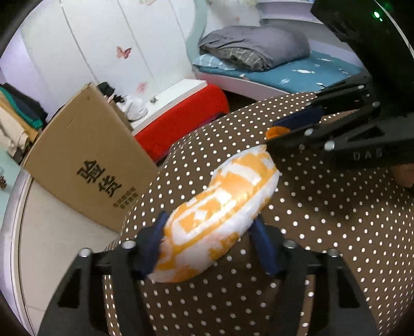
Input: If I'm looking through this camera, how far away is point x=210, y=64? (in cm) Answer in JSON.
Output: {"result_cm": 110.2}
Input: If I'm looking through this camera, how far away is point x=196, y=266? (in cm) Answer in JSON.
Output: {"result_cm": 8.5}
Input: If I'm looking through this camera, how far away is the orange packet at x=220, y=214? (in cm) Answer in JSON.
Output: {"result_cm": 9.2}
